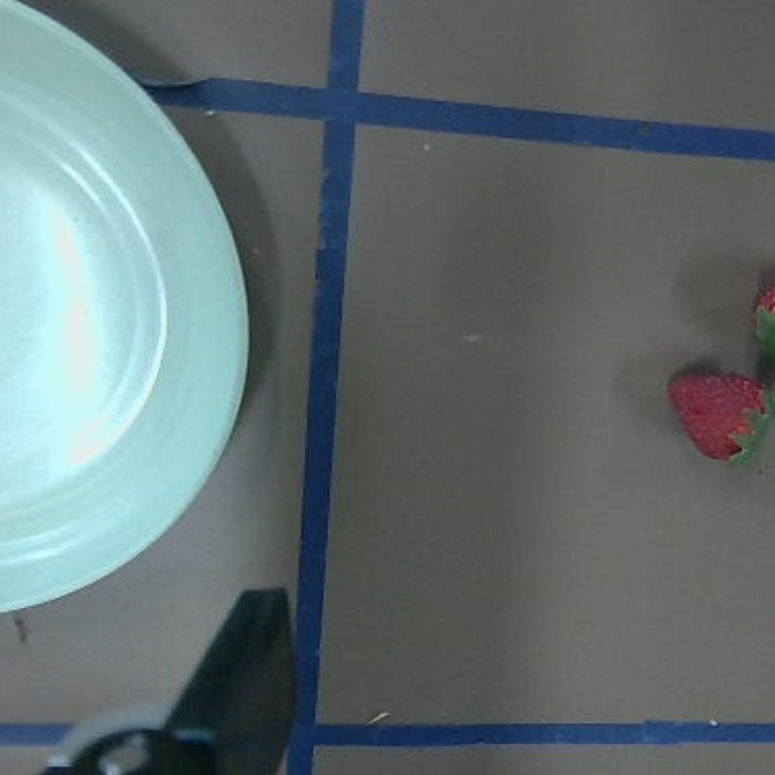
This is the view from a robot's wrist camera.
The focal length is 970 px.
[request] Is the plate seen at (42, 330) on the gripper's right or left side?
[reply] left
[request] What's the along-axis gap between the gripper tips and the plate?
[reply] 6.1 inches
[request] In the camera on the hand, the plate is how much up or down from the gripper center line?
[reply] 0.9 inches up
